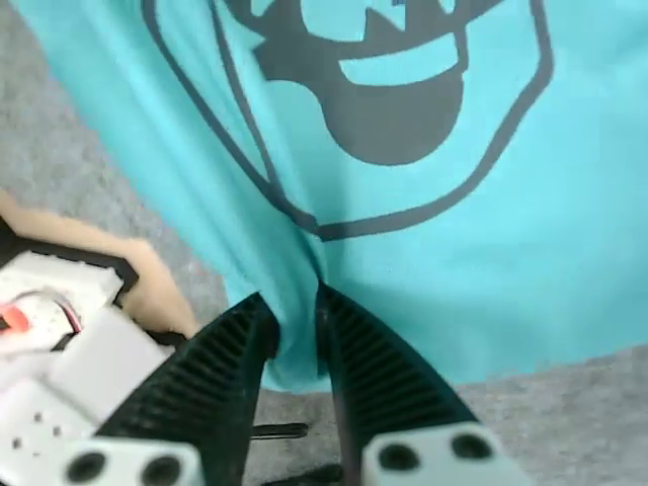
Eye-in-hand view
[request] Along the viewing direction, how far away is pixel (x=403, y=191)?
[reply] 15.4 centimetres
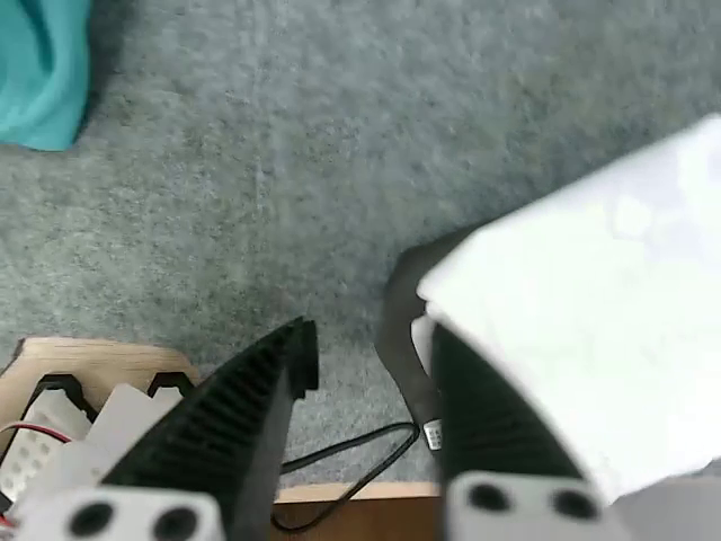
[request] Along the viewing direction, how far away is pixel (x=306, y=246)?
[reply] 24.4 centimetres
